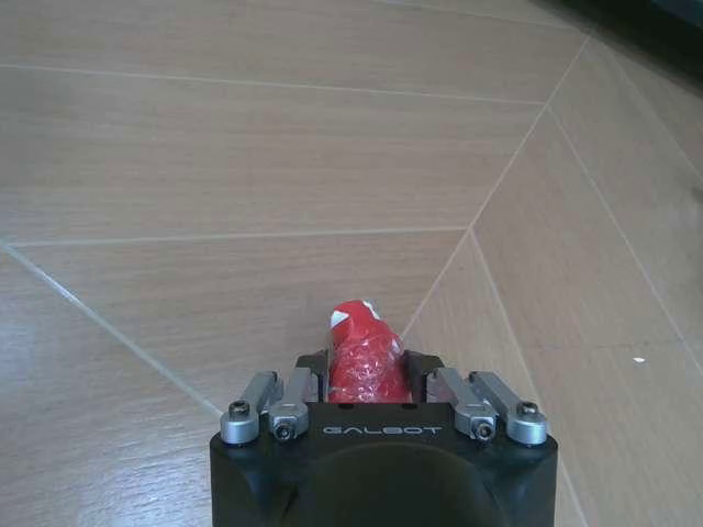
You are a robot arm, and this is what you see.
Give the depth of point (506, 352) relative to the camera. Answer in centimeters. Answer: around 27.7 centimeters
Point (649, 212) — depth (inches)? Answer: around 14.9 inches
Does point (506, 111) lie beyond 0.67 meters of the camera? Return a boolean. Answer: false
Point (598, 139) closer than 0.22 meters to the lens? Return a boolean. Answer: false
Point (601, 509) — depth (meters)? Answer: around 0.245 meters
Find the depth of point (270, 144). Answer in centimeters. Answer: around 30.6 centimeters
